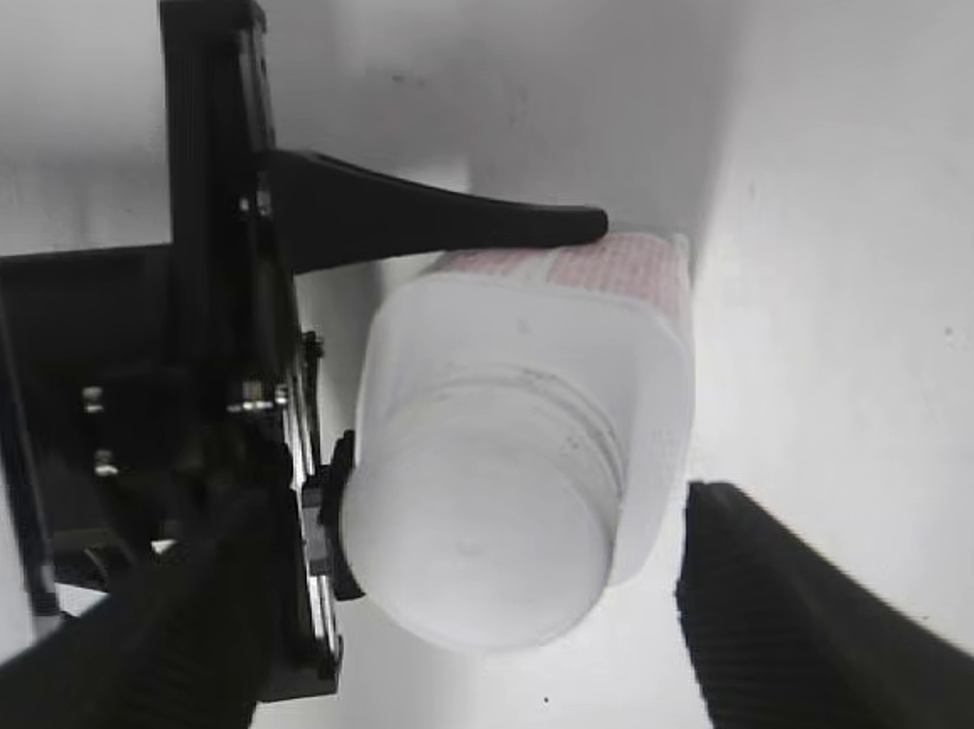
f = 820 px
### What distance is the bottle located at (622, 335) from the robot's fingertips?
0.039 m.

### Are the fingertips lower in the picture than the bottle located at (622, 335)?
Yes.

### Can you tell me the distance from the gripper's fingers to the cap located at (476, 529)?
0.012 m.

